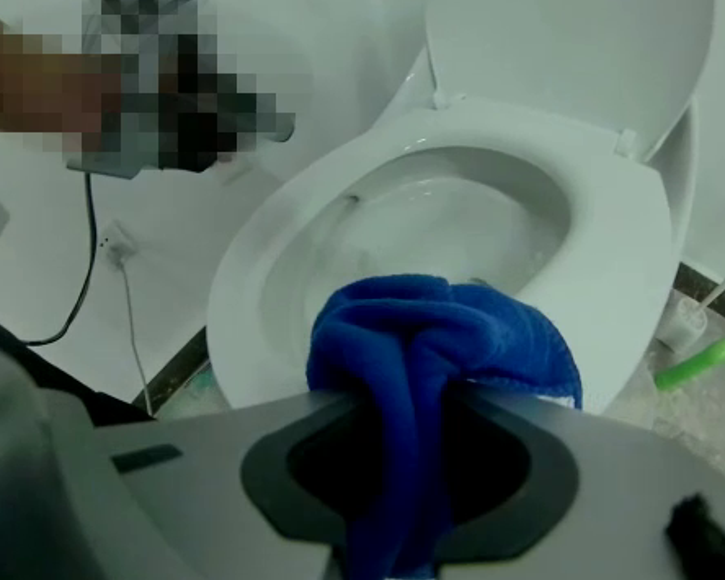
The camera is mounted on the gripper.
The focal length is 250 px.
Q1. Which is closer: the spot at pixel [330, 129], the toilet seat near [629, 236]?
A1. The toilet seat near [629, 236].

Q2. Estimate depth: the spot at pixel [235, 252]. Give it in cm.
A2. About 23.6 cm.

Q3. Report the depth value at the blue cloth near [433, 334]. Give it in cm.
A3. About 9.6 cm.

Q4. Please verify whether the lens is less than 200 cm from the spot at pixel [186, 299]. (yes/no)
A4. Yes.

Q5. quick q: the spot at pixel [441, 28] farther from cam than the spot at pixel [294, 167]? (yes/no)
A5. No.

